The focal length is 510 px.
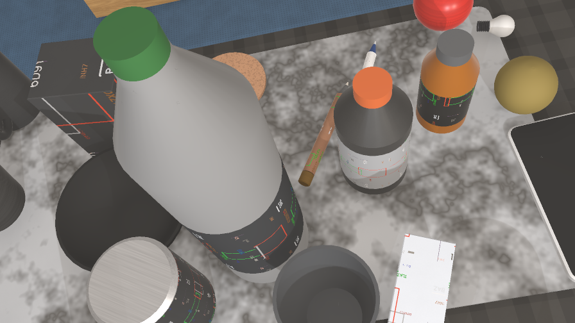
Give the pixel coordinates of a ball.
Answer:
(525, 84)

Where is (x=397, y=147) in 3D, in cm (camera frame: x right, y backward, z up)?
(9.1, -42.3, 1.2)

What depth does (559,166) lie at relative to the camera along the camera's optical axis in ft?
1.569

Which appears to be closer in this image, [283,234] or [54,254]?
[283,234]

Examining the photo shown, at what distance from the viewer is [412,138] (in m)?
0.524

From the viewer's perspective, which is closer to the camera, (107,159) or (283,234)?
(283,234)

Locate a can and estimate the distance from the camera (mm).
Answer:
[147,286], 385 mm

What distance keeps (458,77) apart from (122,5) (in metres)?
1.777

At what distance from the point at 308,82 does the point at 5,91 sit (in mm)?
336

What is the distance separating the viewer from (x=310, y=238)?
1.624ft

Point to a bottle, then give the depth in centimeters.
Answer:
(200, 146), 26.3 centimeters

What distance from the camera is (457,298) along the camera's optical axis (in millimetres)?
450

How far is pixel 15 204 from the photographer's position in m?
0.545

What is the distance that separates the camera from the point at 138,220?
1.733 feet

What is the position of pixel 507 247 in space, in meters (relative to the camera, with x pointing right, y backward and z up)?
(0.199, -0.462, -0.078)

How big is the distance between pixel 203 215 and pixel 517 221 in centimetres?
30.9

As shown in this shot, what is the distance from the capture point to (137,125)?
254 mm

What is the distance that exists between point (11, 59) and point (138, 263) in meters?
1.904

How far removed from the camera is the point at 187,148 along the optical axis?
0.856 ft

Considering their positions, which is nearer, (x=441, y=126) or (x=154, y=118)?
(x=154, y=118)
